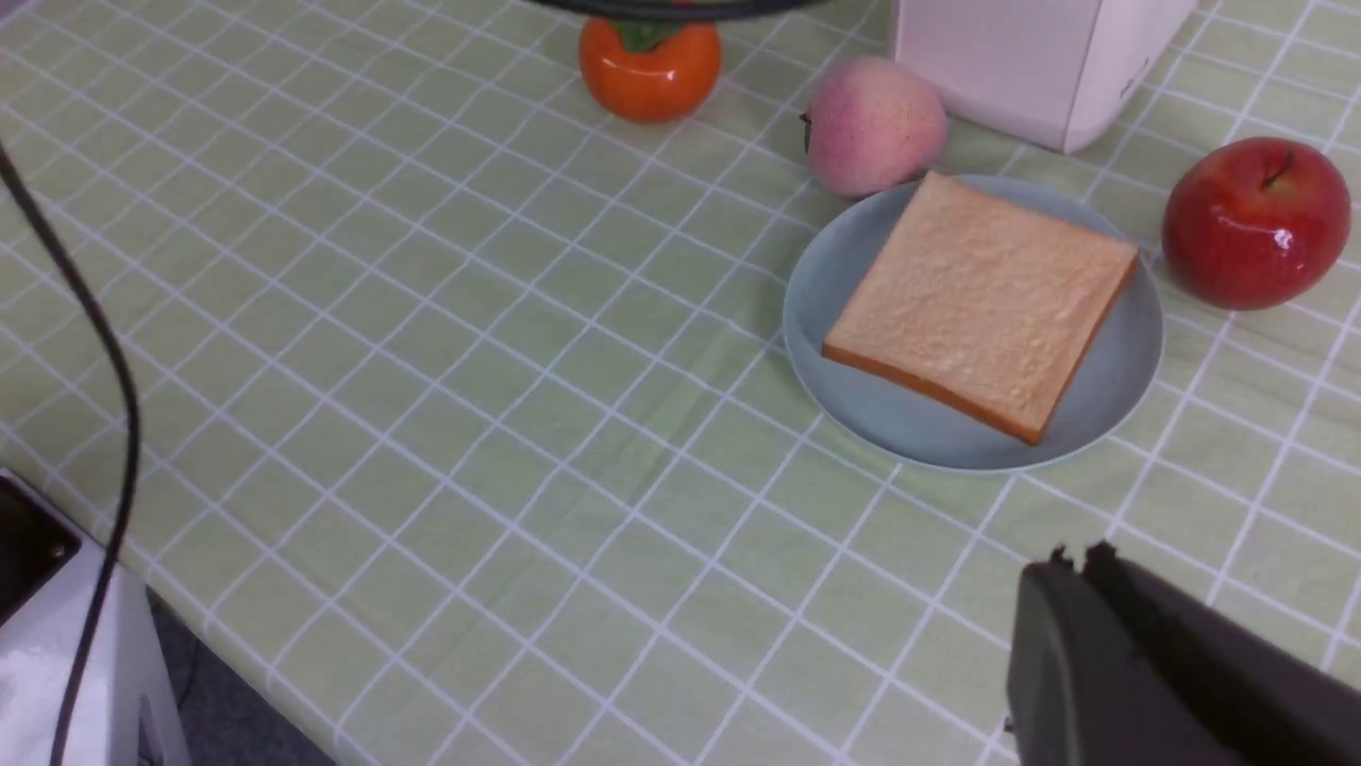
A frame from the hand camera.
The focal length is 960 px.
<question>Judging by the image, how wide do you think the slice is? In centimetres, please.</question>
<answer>11 cm, roughly.</answer>
